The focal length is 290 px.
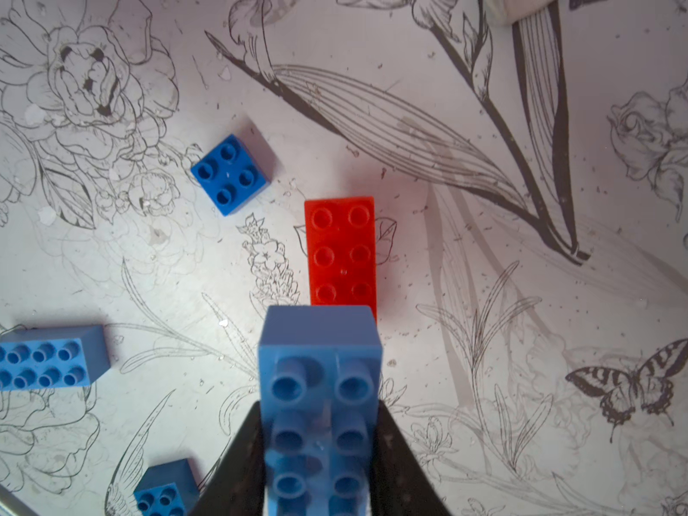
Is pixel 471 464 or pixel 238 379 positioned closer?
pixel 238 379

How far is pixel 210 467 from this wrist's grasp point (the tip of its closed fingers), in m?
0.183

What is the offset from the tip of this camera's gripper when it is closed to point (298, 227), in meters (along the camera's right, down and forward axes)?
(-0.022, -0.068, 0.091)

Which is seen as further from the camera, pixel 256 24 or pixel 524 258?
pixel 524 258

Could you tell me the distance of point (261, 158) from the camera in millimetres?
176

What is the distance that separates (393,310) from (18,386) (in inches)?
9.70

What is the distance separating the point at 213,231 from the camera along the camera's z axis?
0.597 feet

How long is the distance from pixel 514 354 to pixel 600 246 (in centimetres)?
8.7

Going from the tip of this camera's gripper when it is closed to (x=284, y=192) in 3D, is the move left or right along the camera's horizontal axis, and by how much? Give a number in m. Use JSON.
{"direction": "left", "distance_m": 0.030}

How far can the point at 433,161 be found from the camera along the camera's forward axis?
7.34 inches

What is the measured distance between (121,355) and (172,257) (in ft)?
0.259

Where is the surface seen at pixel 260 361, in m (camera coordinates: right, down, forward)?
(-0.021, 0.024, 0.072)

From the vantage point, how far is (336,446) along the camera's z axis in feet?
0.249

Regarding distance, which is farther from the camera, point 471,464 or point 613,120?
point 471,464

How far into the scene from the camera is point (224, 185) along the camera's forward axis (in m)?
0.159

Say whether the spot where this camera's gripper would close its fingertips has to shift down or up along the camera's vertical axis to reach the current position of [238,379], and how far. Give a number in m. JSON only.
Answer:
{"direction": "down", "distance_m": 0.032}

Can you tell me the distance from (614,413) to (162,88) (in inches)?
14.77

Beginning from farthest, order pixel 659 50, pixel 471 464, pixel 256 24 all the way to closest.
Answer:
pixel 471 464, pixel 659 50, pixel 256 24

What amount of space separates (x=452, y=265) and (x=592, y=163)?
103mm

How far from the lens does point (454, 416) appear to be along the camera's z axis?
22.4 cm

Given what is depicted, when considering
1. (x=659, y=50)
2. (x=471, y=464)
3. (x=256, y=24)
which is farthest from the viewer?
(x=471, y=464)

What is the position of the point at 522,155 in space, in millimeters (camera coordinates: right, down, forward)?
(111, -60, 191)

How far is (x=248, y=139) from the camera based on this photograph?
173mm

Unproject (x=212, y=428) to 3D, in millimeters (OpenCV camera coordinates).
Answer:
(-98, 119, 209)

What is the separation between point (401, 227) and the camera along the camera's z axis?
19.3cm

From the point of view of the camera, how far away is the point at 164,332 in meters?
0.192

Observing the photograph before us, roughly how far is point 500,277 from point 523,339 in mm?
48
